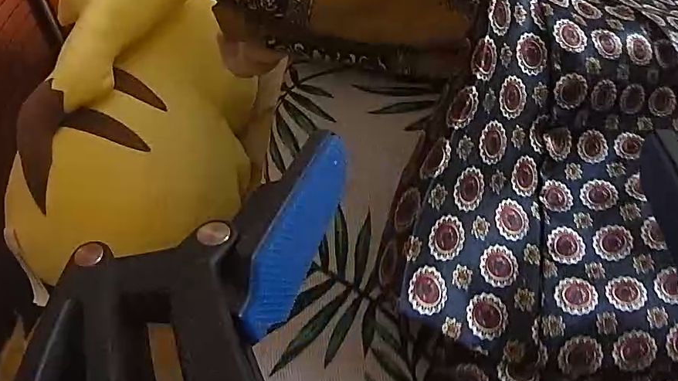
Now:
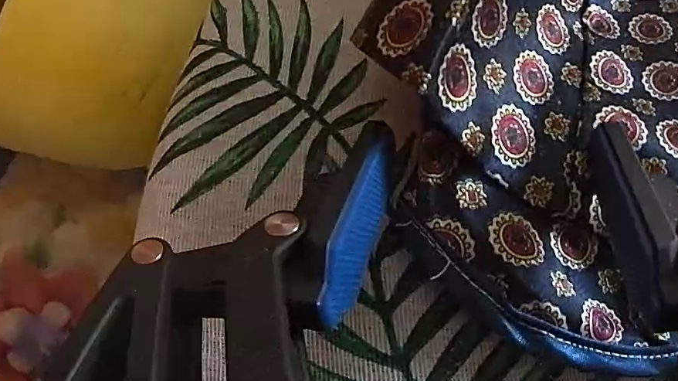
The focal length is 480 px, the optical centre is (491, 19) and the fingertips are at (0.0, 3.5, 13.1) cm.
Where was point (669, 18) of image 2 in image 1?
[615, 182]
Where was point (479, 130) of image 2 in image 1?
[455, 321]
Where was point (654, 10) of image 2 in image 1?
[602, 175]
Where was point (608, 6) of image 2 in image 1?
[562, 177]
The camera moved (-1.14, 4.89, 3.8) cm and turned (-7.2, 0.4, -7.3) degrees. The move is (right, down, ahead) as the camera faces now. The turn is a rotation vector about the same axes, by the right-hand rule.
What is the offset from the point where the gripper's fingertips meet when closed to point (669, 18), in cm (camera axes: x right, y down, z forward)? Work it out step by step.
In image 1: (615, 182)
Lens distortion: too large to triangulate
Estimated depth ≈ 15.7 cm
Right of the camera ≈ 6.1 cm
Down from the camera ≈ 0.0 cm
Offset = (right, down, depth) - fingertips = (6.1, 0.0, 15.7) - (0.0, 3.5, 13.1) = (6.1, -3.5, 2.6) cm
Between the fingers? no
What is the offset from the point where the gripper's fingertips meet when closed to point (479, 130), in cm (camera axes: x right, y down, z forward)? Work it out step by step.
In image 1: (455, 321)
Lens distortion: too large to triangulate
Estimated depth ≈ 11.0 cm
Right of the camera = (x - centre x) * depth / focal length = (479 - 491) * 11.0 / 480 = -0.3 cm
Down from the camera = (y - centre y) * depth / focal length = (130 - 19) * 11.0 / 480 = 2.5 cm
Offset = (right, down, depth) - fingertips = (-0.3, 2.5, 11.0) - (0.0, 3.5, 13.1) = (-0.3, -1.0, -2.1) cm
Between the fingers? maybe
